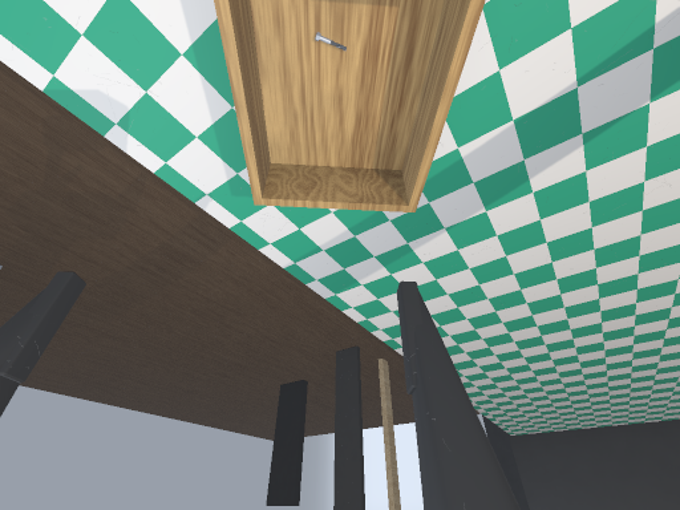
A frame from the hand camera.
Would moving the gripper 500 millimetres in its pointing direction leave it still before the bolt? Format: JSON
=> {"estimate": false}
Determine if the bolt is positioned left of the end effector. Format: JSON
=> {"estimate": false}
how far till the fingertips are even with the bin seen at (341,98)
(in millimetres) A rough figure will do. Format: JSON
=> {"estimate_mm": 209}
